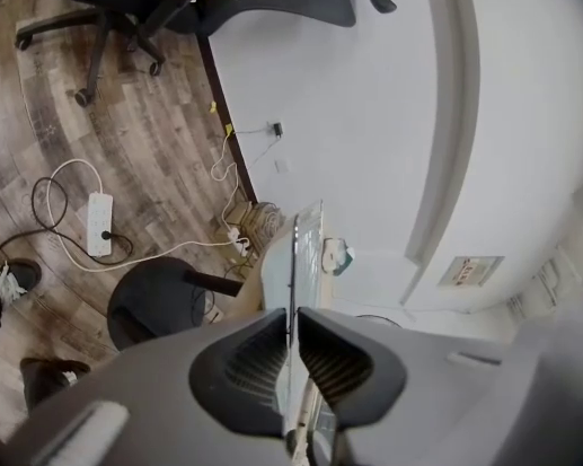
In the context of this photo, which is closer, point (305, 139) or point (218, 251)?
point (305, 139)

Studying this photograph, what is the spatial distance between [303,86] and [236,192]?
0.83m

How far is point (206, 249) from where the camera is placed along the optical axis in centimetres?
99.5

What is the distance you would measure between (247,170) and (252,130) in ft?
0.97

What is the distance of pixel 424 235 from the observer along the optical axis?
110.0 cm

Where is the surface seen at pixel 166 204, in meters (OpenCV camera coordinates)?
(-0.620, -0.138, 0.722)

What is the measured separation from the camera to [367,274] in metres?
1.45

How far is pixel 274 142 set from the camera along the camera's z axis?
993mm

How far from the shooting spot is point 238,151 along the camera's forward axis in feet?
3.58

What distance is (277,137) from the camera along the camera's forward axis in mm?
962

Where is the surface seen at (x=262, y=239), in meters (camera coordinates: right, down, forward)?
(-0.201, 0.047, 1.155)

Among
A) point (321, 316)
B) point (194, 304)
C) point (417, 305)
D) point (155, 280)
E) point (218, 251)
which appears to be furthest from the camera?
point (417, 305)

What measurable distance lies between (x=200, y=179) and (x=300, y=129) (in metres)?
0.66

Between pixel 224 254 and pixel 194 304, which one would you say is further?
pixel 224 254

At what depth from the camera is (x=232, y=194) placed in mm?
1185

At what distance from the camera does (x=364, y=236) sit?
127.6 cm

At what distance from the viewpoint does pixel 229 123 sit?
973 millimetres

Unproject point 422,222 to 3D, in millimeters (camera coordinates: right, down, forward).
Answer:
(932, -68, 1043)

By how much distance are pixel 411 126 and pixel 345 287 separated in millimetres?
1445

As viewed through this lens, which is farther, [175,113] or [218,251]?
[218,251]

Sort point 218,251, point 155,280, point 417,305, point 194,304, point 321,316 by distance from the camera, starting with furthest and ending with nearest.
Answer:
point 417,305, point 218,251, point 194,304, point 155,280, point 321,316

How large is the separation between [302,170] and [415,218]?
2.789ft

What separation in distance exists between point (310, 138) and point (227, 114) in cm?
57.8
